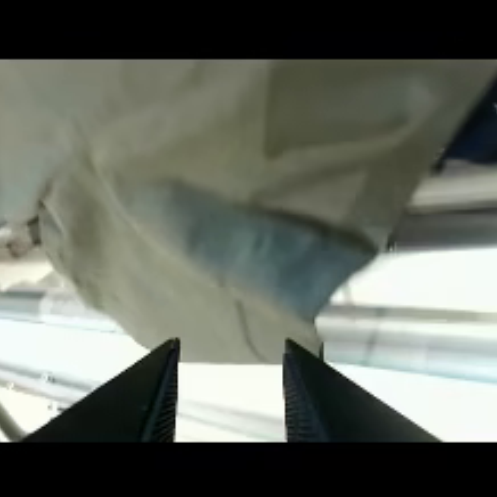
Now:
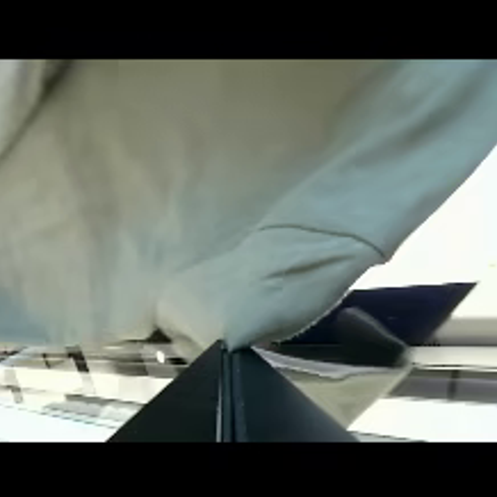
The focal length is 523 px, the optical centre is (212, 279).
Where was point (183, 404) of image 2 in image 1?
on the gripper
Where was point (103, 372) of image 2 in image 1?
[7, 261]
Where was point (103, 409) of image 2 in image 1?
[19, 302]
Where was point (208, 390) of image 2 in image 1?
on the gripper
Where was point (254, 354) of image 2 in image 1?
on the gripper
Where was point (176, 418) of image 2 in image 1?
on the gripper
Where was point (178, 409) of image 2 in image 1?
on the gripper
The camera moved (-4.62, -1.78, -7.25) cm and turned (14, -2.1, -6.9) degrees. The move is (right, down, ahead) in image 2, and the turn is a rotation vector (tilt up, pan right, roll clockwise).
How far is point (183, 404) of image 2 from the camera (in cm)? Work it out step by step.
Same point in image 1: it moves with the camera, so can't triangulate
Depth ≈ 11.8 cm
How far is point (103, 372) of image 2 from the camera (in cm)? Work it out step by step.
Same point in image 1: (7, 261)
Lens distortion: small
With the camera's turn undone = (7, 261) rotated by (-14, 2.1, 6.9) degrees = (22, 366)
Disparity in x = 22 - 103 = -81 px
Pixels from centre = 22 - 212 = -190 px
Depth = (focal length * move right - pixels from centre * move ahead) / disparity = (523 * (-4.62) - (-190) * (-7.25)) / (-81) = (-2416.26 - 1377.5) / (-81) = -3793.76 / (-81) = 46.8 cm
